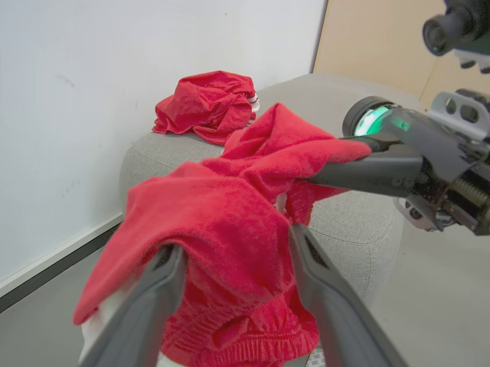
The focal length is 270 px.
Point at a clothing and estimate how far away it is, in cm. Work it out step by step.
Position in the image: (211, 106)
Edges: (201, 137), (214, 72)
Apparent span = sqrt((214 - 201)^2 + (137 - 72)^2) = 66 px
True span ≈ 13.5 cm
Distance from the camera = focal length * true span / apparent span = 270 * 13.5 / 66 = 55.2 cm
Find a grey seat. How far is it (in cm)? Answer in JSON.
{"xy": [356, 219], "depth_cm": 41.0}
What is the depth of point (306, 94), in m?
0.80
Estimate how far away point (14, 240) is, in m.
0.56
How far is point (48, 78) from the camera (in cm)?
49.8
